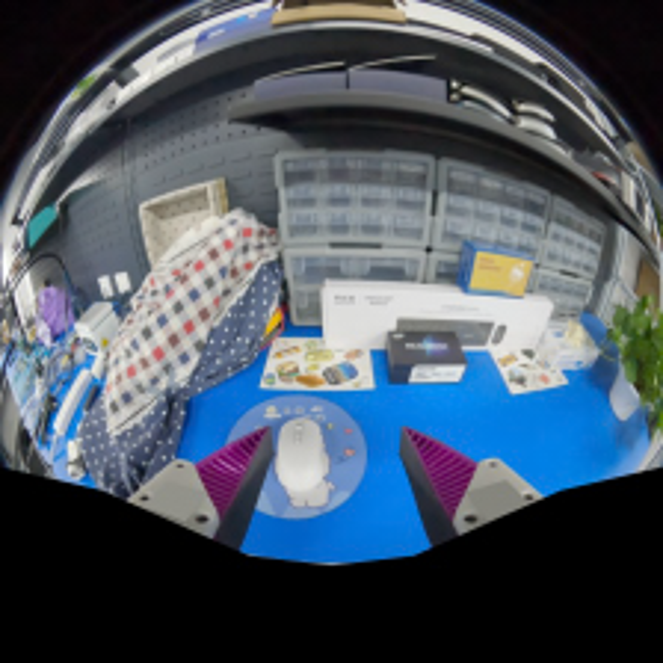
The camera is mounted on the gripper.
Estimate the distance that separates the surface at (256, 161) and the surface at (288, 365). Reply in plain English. My estimate is 0.486 m.
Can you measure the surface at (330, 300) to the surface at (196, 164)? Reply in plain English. About 0.521 m.
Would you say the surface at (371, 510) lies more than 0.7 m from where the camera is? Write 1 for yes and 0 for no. 0
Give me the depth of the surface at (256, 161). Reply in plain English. It's 0.507 m away.
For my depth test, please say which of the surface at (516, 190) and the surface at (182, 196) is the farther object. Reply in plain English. The surface at (182, 196) is deeper.
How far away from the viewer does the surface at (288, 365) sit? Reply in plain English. Roughly 0.503 m from the viewpoint.
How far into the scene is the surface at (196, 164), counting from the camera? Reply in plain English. Depth: 0.503 m.
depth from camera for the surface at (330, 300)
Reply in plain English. Roughly 0.473 m.
